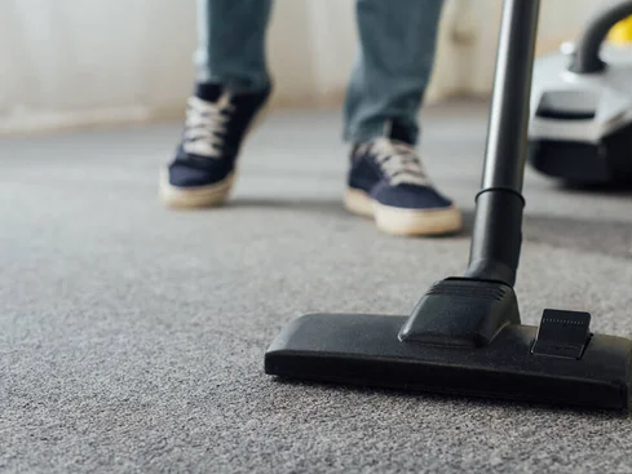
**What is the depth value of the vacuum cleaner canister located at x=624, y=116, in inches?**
The vacuum cleaner canister located at x=624, y=116 sits about 79.4 inches away.

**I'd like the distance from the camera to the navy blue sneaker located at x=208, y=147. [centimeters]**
Depth: 206.7 centimeters.

